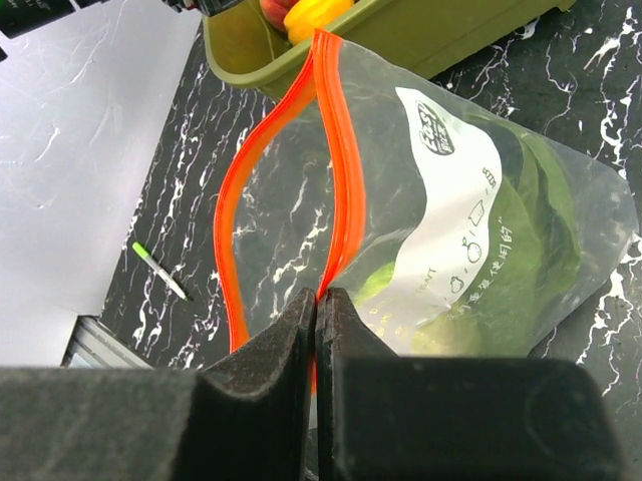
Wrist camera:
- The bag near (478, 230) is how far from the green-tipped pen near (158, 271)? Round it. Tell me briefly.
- It comes to 23 inches.
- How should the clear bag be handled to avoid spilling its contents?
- Keep its opening upright and grip it gently.
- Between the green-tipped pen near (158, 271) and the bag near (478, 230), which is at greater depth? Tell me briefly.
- The green-tipped pen is the farther one.
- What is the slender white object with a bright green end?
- A pen or marker
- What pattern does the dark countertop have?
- The dark countertop has irregular white veins, resembling marble.
